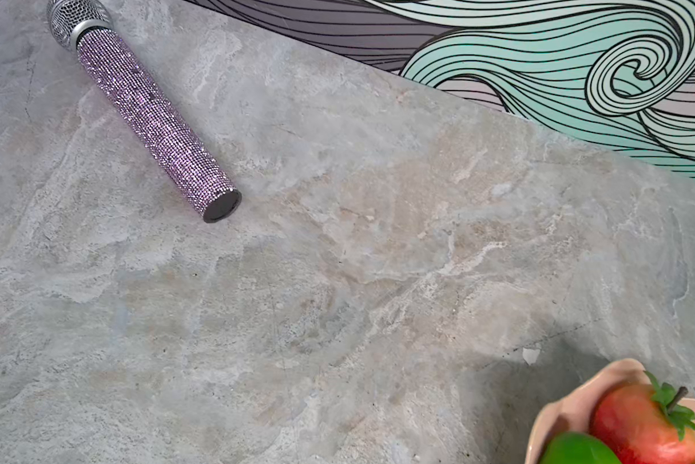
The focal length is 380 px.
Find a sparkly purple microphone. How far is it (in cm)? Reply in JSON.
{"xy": [147, 103], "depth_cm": 31.4}
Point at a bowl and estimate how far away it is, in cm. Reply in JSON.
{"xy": [566, 405], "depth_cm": 27.7}
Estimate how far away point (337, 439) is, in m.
0.278
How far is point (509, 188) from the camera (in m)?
0.442
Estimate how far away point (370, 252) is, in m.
0.355
